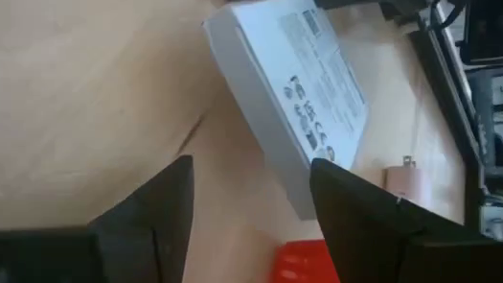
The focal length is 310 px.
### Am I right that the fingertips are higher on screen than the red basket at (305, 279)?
yes

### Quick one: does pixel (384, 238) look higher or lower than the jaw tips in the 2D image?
lower

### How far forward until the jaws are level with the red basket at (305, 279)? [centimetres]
1.5 centimetres

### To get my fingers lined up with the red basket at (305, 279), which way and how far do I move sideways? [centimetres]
2.7 centimetres right

